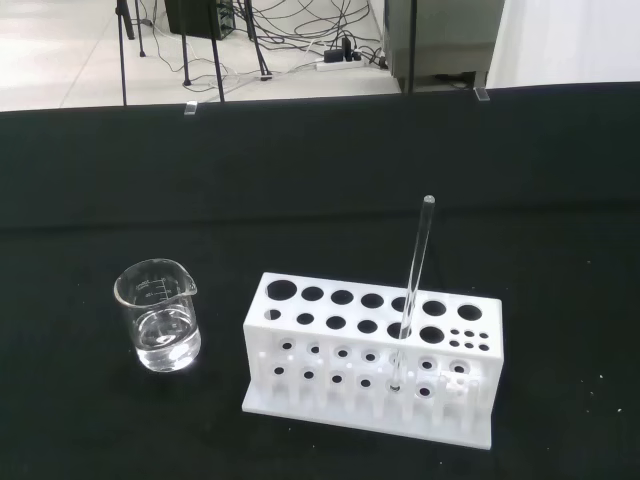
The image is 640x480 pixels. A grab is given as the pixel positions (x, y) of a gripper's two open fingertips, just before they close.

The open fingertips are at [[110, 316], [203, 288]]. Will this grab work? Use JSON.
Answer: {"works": true}

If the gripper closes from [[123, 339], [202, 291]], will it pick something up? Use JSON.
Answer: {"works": true}

